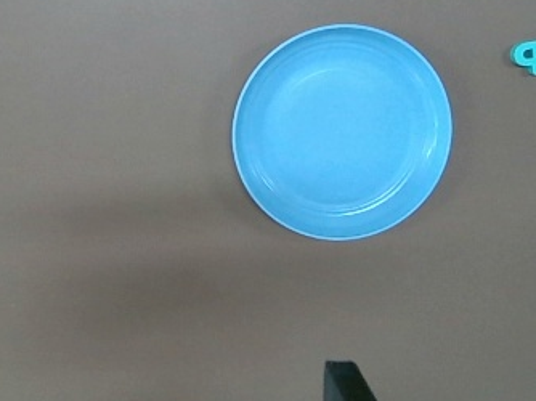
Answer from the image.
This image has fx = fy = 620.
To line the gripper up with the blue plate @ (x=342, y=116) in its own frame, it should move 158 mm to the right and 48 mm up.
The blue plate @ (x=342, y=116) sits 447 mm from the gripper's fingertips.
